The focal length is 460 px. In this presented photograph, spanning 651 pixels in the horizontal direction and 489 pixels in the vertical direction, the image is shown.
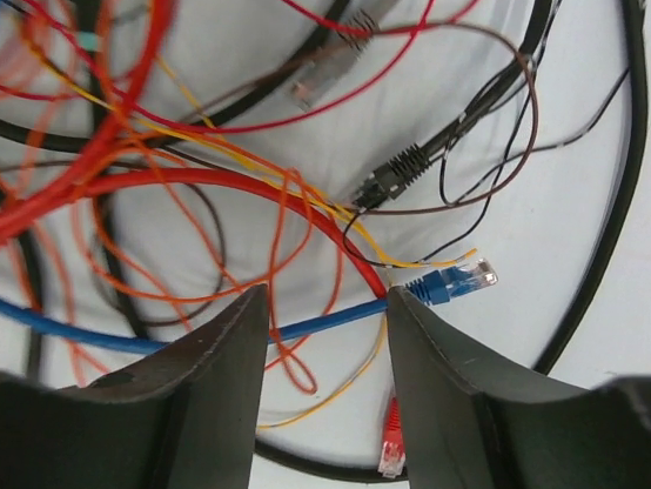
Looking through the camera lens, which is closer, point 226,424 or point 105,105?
point 226,424

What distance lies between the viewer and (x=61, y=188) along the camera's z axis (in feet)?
0.537

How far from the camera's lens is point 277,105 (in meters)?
0.187

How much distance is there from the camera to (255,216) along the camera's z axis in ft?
0.650

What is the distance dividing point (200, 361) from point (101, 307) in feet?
0.438

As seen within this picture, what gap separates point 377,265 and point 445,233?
0.122ft

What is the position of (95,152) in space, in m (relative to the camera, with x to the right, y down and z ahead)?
(-0.082, -0.033, 0.163)

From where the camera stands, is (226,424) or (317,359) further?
(317,359)

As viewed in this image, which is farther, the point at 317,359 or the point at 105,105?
the point at 317,359

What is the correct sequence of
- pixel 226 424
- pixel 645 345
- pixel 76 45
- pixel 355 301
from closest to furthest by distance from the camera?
pixel 226 424 < pixel 76 45 < pixel 355 301 < pixel 645 345

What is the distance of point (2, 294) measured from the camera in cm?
18.9

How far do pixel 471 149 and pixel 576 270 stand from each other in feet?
0.285

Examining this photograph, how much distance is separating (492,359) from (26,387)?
75 millimetres

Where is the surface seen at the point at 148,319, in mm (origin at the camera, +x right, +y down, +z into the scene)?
(-77, 33, 201)

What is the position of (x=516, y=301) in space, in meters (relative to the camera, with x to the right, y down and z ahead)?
(0.096, 0.029, 0.229)

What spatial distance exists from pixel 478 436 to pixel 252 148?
0.155 metres

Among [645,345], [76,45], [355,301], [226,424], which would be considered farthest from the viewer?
[645,345]

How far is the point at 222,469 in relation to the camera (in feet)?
0.292

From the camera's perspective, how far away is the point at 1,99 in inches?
6.70

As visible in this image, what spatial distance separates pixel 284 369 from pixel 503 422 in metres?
0.178

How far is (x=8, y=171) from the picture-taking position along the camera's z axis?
177 mm

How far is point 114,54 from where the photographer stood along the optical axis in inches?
6.74

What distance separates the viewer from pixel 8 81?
170 mm
